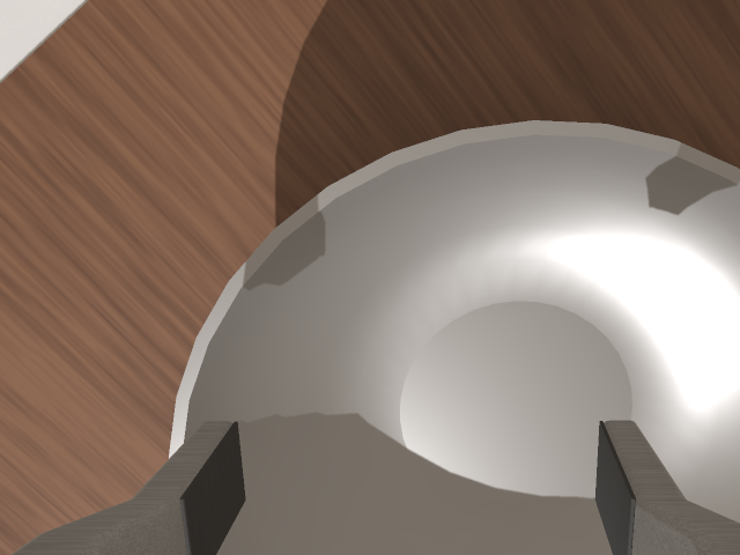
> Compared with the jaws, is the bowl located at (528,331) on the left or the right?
right
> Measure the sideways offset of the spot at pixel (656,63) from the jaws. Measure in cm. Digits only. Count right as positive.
6.3
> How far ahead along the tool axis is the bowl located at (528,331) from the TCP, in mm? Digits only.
59
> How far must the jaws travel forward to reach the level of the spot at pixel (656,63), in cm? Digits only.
6.5
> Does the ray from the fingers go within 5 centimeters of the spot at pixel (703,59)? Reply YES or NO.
NO.
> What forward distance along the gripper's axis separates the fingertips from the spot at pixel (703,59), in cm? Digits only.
6.6
